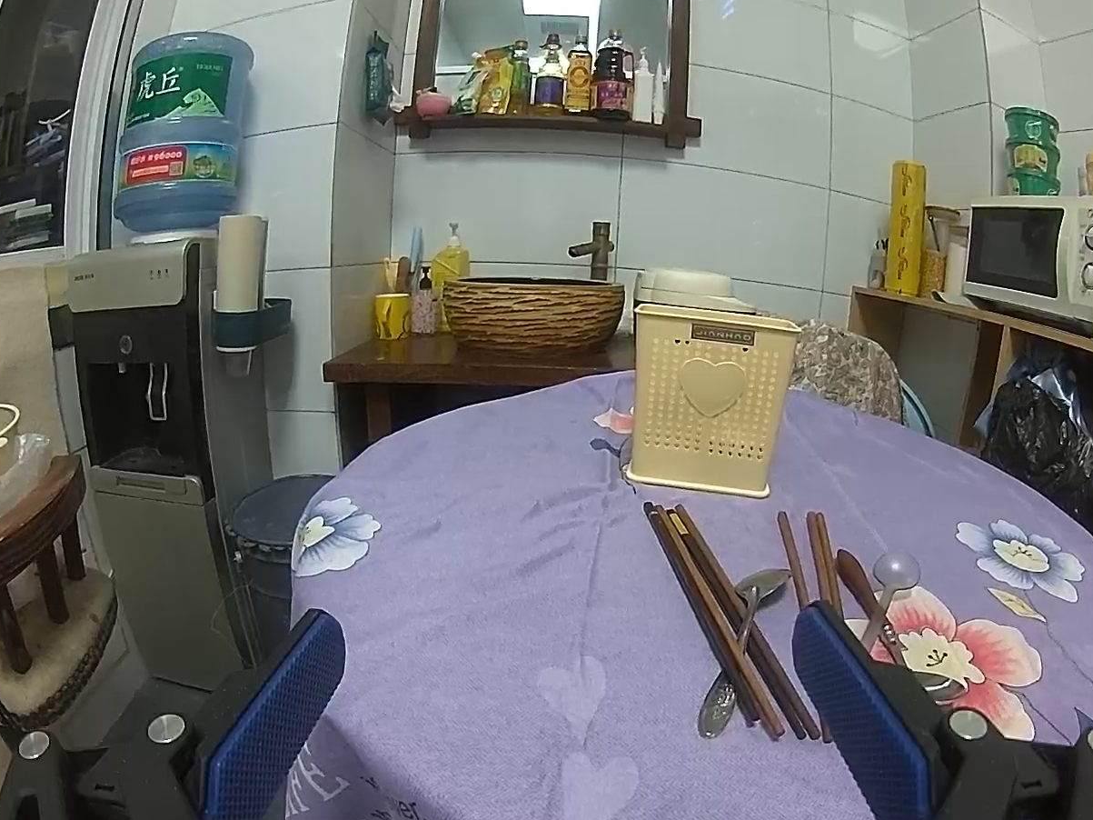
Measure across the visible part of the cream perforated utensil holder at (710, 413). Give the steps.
Real span ≈ 12.7 cm
Edge pixels: (635, 391), (782, 409)
Apparent span = √((782 − 635)² + (409 − 391)²) = 148 px
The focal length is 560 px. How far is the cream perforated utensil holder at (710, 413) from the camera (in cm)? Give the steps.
Depth = focal length × real span / apparent span = 560 × 12.7 / 148 = 48.1 cm
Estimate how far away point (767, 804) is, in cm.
18.7
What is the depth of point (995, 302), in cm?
92.0
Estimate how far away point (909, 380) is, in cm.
139.7
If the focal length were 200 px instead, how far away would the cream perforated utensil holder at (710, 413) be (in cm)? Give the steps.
Depth = focal length × real span / apparent span = 200 × 12.7 / 148 = 17.2 cm
